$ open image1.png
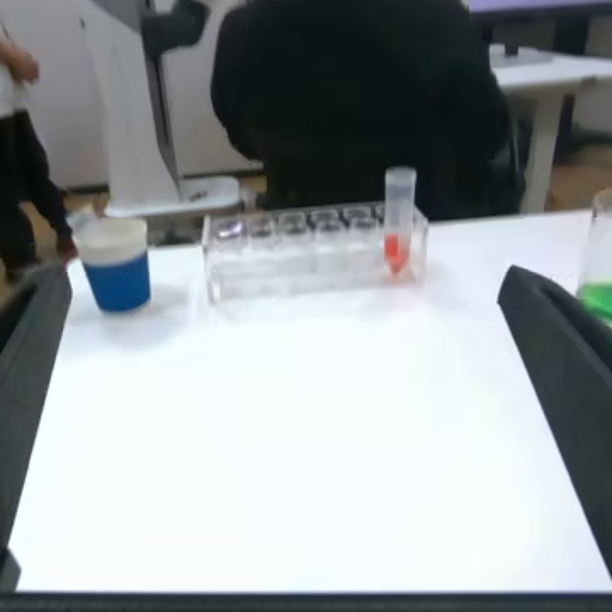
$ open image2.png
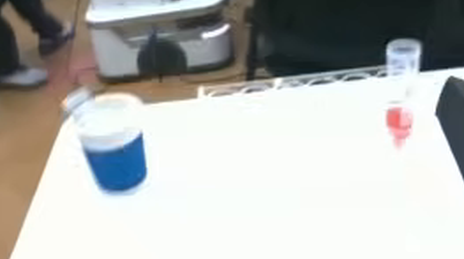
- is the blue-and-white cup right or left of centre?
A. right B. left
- B
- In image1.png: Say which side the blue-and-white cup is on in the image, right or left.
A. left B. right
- A
